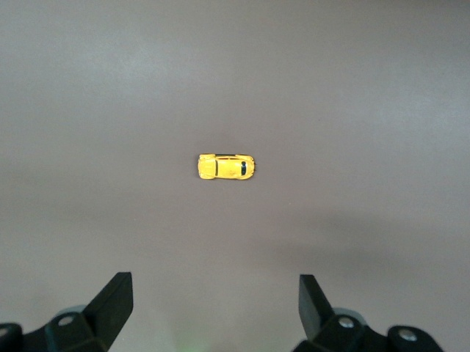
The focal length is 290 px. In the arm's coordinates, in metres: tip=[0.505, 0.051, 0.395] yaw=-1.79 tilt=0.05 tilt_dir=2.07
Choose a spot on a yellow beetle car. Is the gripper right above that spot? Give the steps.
Yellow beetle car: at (236, 166)
Spot straight below the gripper: (236, 179)
Offset right in the picture ≈ 0.000 m
Offset up in the picture ≈ 0.025 m
Picture right, in the arm's axes = (cos(yaw), sin(yaw)) = (cos(-1.79), sin(-1.79)) = (-0.217, -0.976)
Picture up, in the arm's axes = (-sin(yaw), cos(yaw)) = (0.976, -0.217)
Move = offset right × picture right + offset up × picture up = 0.000 × (-0.217, -0.976) + 0.025 × (0.976, -0.217) = (0.024, -0.005) m
New position = tip + move = (0.505, 0.051) + (0.024, -0.005) = (0.529, 0.046) m
Length of the move = √(0.024² + (-0.005)²) = 0.025 m
Lined up (within 0.02 m)? 0.025 ≥ 0.02, so no
